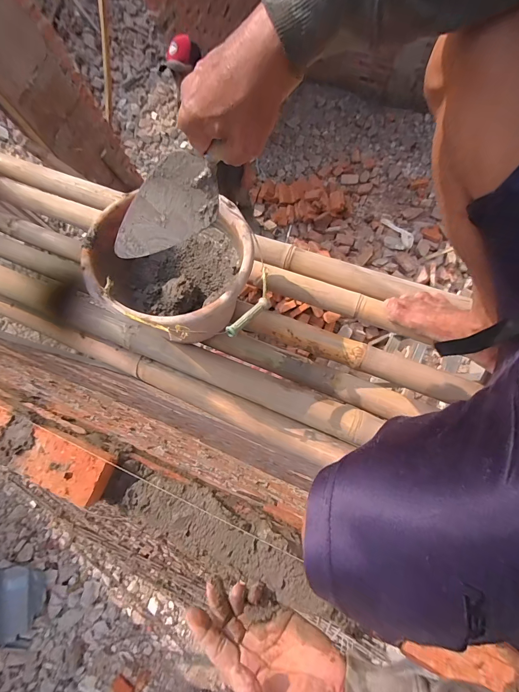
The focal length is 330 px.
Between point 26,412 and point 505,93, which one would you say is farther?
point 26,412

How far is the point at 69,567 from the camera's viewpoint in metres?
2.186

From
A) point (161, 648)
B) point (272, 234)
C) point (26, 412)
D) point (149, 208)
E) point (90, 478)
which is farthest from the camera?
point (272, 234)

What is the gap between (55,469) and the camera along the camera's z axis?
0.527 m

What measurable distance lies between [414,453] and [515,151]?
30.1cm

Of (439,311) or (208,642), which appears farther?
(439,311)

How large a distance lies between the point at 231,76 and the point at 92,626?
2.892 metres

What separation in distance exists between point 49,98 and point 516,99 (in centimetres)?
176.5

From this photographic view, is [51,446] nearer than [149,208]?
No

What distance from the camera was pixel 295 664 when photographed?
0.322m

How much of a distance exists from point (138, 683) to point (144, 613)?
33.4cm

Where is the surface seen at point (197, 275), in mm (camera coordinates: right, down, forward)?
(-116, -133, 610)

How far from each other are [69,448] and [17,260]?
0.489 m

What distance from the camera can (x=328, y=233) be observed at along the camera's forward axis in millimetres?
2654

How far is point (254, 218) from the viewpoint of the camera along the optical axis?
8.849 feet

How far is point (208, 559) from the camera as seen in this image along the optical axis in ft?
1.693

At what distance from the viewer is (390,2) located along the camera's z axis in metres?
0.218

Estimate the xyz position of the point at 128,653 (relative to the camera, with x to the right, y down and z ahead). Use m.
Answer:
(-0.806, 1.890, 2.004)

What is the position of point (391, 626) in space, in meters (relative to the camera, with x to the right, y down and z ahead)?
(0.077, 0.165, 0.192)

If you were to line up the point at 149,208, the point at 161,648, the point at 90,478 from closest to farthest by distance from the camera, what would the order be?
the point at 149,208, the point at 90,478, the point at 161,648

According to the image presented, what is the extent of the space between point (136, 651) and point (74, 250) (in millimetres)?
2448

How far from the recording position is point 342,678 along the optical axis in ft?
1.023

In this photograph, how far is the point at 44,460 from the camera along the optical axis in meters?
0.533
